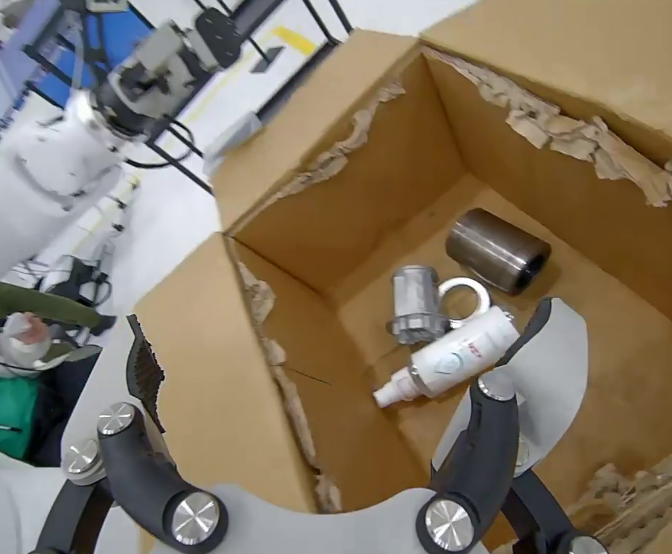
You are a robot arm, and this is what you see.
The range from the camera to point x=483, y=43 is 231 millimetres.
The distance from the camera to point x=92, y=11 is 319 millimetres.
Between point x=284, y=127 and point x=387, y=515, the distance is 353 millimetres.
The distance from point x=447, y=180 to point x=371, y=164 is 101 millimetres.
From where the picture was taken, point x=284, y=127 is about 350 millimetres away.
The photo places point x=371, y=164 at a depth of 341 millimetres.
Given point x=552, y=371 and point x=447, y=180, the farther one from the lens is point x=447, y=180.
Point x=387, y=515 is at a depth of 60 millimetres.
